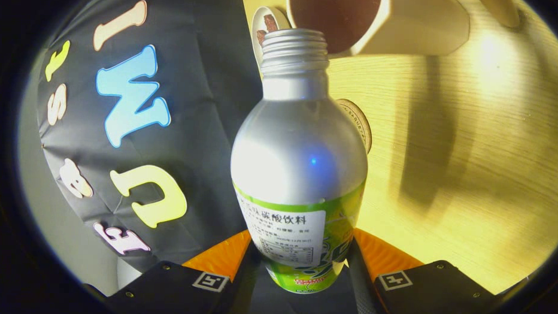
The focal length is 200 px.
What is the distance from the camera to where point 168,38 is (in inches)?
19.22

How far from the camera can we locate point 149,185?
63.8 cm

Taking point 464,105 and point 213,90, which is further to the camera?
point 213,90

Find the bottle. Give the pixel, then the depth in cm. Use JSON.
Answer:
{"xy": [299, 163], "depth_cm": 6.9}

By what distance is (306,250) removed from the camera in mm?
89

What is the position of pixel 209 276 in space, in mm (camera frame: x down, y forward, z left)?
(66, 74, 36)

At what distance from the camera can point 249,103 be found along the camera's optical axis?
2.149ft

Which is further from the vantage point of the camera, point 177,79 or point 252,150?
point 177,79

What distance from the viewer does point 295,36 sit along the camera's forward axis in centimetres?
6.3

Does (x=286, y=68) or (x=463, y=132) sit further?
(x=463, y=132)

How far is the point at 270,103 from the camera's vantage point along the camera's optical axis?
0.257 ft

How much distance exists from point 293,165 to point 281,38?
58mm

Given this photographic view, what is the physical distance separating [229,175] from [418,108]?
0.663 m

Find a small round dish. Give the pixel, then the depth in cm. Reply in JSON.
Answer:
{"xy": [269, 24], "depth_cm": 33.0}

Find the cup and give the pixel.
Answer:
(371,0)

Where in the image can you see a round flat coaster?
[361,123]

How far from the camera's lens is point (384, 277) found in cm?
6.3

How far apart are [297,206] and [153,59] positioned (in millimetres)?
754

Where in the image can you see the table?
[485,169]

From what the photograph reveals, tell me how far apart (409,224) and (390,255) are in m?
0.181

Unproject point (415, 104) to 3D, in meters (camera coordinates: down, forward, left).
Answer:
(-0.059, 0.150, -0.131)

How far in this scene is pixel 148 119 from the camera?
1.877 ft
